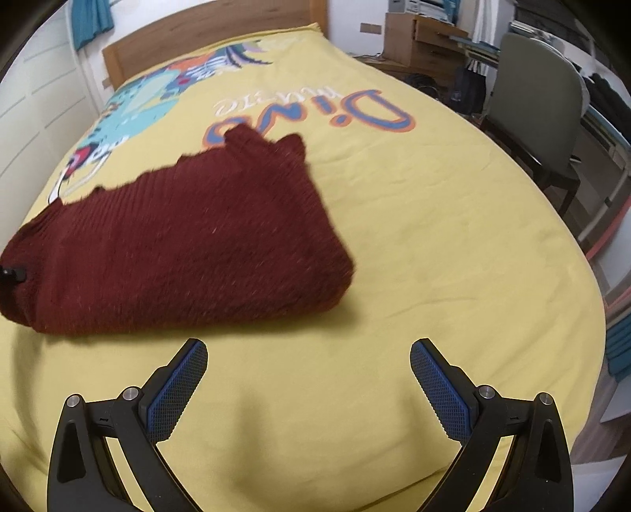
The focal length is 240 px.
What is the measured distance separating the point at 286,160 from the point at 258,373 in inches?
6.92

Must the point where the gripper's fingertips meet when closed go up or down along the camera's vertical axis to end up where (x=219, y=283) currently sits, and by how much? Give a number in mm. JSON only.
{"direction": "up", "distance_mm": 27}

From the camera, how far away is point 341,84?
18.07 inches

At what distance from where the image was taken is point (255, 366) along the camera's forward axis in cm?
15.3

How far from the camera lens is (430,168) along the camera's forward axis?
25.5 cm

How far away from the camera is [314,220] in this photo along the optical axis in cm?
16.8

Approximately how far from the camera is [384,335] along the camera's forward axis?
0.526ft

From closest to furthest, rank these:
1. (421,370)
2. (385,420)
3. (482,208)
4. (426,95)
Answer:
(421,370), (385,420), (482,208), (426,95)

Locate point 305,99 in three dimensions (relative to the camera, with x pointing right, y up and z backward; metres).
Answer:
(-0.013, 0.325, -0.385)

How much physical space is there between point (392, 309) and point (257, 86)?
0.61 meters

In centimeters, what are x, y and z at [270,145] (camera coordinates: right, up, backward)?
(-4.1, 12.3, -21.8)

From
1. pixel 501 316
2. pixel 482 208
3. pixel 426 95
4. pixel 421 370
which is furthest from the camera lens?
pixel 426 95

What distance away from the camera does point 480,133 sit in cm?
33.7

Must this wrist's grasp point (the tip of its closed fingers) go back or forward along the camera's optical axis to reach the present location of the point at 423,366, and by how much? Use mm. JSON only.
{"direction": "back", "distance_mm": 39}

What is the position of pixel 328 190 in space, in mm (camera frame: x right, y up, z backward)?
(17, 78, -233)

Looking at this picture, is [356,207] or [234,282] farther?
[356,207]

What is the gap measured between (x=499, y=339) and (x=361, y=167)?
22.1cm

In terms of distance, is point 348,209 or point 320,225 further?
point 348,209

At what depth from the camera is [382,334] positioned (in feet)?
0.53

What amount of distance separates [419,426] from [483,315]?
0.10 metres

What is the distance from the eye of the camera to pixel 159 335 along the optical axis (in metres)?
0.16

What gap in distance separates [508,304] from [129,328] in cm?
32.5

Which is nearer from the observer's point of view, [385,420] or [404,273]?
[385,420]

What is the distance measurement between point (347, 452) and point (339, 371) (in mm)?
56

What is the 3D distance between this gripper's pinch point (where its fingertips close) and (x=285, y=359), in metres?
0.04

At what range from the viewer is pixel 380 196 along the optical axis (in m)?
0.23

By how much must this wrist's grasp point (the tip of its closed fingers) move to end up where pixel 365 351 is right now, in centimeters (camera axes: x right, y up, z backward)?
(3.5, -1.9, -2.6)
